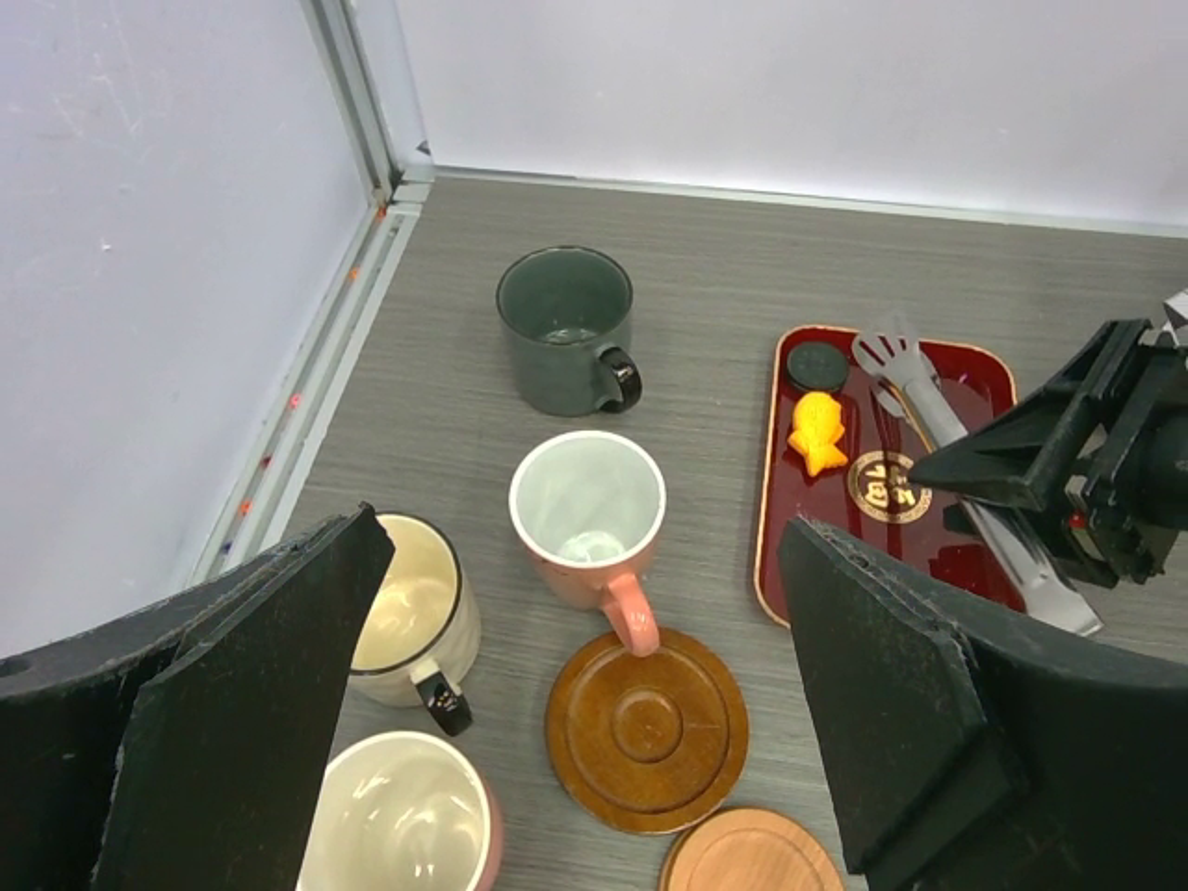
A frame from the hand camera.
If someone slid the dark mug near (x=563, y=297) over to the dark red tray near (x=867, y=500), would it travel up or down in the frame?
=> down
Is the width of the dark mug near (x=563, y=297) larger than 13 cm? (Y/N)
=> N
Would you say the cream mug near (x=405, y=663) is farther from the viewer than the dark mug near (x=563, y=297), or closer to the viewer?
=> closer
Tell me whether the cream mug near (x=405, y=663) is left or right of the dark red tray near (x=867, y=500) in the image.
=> left
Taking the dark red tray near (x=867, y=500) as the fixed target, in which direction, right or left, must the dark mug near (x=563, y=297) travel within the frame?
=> right
